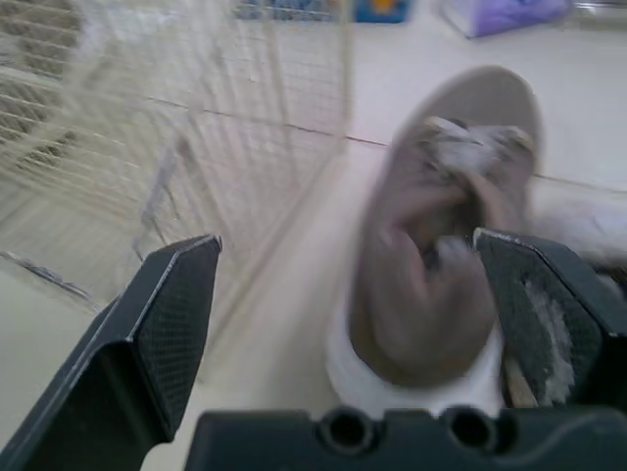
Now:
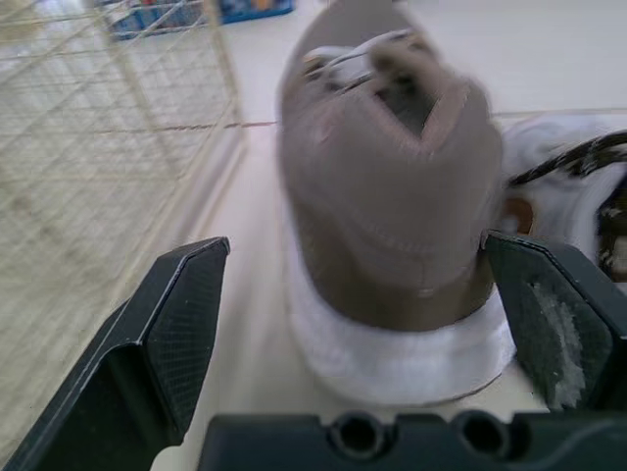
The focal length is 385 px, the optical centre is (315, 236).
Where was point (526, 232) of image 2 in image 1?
hidden
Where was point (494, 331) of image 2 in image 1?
hidden
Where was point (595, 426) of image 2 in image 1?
on the gripper
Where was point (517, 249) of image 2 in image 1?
on the gripper
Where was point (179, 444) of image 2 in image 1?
on the gripper
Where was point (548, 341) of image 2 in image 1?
on the gripper
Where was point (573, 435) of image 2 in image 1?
on the gripper
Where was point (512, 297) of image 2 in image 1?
on the gripper
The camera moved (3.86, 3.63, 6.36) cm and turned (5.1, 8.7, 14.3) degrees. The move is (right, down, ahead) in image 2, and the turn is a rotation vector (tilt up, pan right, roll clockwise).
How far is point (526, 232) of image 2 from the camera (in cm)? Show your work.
Match in image 1: hidden, so can't triangulate
Depth by eye ≈ 11.9 cm
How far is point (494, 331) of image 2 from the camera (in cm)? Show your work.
Match in image 1: hidden, so can't triangulate
Depth by eye ≈ 10.3 cm
